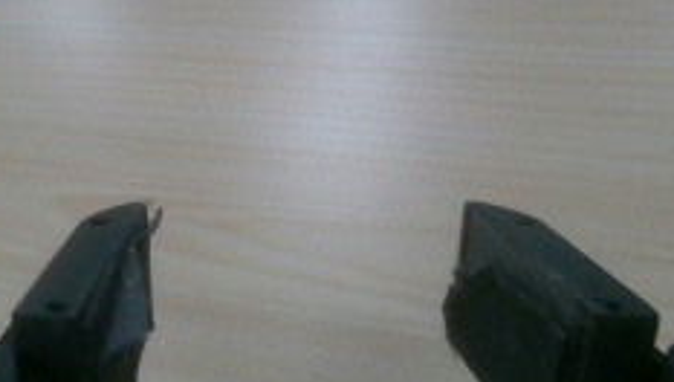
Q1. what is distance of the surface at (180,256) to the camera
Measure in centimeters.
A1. 17.3 centimeters.

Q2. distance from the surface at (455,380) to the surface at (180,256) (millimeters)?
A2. 79 millimeters.

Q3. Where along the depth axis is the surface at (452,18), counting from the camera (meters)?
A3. 0.296 meters.

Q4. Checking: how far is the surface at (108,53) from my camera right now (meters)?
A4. 0.269 meters.

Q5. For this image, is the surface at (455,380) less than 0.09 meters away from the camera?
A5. No.

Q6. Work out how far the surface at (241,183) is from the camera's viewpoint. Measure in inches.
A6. 7.8 inches.

